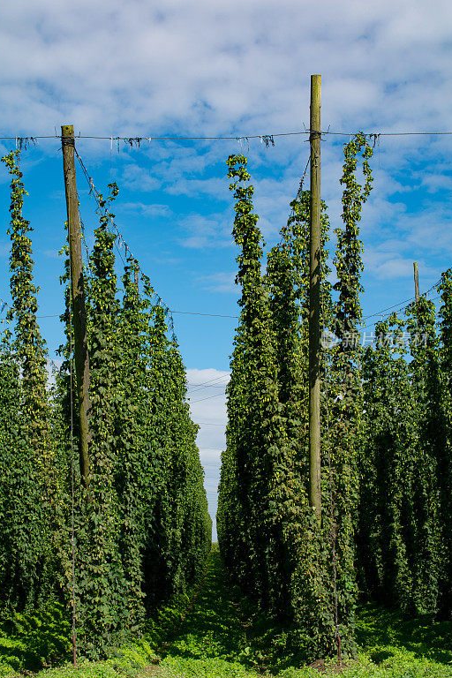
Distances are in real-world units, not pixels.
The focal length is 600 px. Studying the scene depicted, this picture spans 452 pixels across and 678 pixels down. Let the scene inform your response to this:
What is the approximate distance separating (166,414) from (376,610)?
11.9 m

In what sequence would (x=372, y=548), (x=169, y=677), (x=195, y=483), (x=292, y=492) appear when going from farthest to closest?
(x=195, y=483)
(x=372, y=548)
(x=292, y=492)
(x=169, y=677)

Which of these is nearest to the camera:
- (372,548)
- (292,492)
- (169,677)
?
(169,677)

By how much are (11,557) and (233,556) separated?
780 inches

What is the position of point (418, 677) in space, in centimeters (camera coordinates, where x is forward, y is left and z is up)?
(1027, -329, -581)

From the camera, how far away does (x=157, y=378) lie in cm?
2217

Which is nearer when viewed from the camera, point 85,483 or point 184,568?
point 85,483

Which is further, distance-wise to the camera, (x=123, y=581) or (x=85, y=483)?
(x=123, y=581)

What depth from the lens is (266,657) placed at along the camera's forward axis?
1449 cm

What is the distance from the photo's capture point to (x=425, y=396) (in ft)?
64.8

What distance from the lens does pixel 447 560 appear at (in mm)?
19485

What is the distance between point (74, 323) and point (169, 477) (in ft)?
43.5

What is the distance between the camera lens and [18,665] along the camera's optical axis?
1395cm

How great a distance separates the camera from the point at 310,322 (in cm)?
1318

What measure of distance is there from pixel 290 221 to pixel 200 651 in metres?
11.9

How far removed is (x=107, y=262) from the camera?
15595 mm

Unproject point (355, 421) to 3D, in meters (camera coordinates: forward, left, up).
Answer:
(14.89, -3.22, -2.05)

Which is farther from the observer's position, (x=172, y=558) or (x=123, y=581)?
(x=172, y=558)

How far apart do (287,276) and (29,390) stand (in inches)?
393

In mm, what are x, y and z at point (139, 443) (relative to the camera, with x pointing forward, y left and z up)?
(17698, 2546, -3094)

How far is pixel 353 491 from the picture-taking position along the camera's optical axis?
14007mm

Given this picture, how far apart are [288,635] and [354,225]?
10.8 m

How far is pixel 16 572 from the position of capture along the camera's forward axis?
21.3 metres
